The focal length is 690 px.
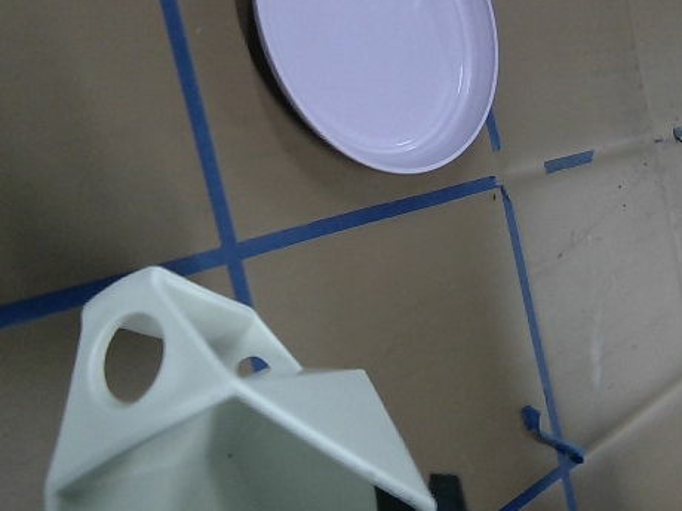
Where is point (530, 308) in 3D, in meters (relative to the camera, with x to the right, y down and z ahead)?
(0.147, 0.042, 0.530)

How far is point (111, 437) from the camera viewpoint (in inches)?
6.36

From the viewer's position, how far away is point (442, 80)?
0.482m

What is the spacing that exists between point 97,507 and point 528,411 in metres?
0.413

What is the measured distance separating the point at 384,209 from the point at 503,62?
0.585ft

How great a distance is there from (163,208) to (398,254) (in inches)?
6.34

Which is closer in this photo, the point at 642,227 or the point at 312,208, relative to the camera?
the point at 312,208

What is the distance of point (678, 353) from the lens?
0.670m

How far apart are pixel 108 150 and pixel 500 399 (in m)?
0.322

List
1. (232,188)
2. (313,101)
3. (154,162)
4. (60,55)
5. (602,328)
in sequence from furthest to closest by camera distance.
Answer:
(602,328) → (313,101) → (232,188) → (154,162) → (60,55)

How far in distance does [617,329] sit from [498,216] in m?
0.183

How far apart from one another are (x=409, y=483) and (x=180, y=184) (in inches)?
9.80

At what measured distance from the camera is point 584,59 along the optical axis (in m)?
0.605

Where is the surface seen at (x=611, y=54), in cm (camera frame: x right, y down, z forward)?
(25.3, -18.9, 63.5)

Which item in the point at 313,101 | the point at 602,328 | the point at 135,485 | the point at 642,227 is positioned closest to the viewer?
the point at 135,485

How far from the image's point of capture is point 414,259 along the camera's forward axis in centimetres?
45.8

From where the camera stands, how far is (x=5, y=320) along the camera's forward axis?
0.995 feet

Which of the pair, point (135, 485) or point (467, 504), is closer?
point (135, 485)

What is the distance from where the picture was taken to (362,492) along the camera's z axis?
0.181m

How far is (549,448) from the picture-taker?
0.531 metres

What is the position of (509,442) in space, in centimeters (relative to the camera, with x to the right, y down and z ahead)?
(12.5, 13.9, 50.3)

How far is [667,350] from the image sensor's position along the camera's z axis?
0.658 m

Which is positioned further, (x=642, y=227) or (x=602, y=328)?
(x=642, y=227)
